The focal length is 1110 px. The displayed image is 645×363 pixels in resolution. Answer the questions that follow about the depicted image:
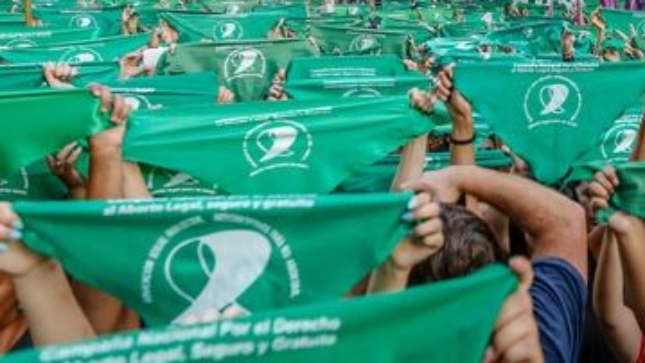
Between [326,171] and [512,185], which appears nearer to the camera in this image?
[512,185]

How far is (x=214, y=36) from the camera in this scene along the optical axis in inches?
519

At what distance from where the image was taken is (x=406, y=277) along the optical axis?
120 inches

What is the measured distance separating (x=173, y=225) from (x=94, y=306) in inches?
22.1

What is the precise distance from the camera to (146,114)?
190 inches

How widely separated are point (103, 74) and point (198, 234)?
5126 millimetres

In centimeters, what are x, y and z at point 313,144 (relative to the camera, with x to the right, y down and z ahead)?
(-4, -16, 488)

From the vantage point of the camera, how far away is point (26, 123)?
421cm

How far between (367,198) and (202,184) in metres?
1.96

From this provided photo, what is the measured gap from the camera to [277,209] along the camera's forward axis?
298 centimetres

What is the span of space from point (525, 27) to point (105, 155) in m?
10.1

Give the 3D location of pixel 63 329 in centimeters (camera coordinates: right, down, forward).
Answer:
(-64, 37, 282)

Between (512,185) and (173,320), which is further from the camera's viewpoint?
(512,185)

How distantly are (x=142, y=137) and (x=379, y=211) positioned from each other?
1.82 m

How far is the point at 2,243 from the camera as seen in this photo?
270 centimetres

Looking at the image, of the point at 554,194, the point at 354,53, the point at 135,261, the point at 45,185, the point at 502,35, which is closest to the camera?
the point at 135,261

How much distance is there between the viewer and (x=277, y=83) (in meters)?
7.21

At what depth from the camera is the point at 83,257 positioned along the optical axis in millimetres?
2869

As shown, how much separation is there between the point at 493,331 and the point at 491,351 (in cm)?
4

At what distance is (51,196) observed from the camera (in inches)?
189

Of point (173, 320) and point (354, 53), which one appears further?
point (354, 53)

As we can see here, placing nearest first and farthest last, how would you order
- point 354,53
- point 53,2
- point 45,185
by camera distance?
point 45,185, point 354,53, point 53,2

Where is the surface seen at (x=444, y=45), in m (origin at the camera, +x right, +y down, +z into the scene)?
(1.29, -1.43, 11.68)
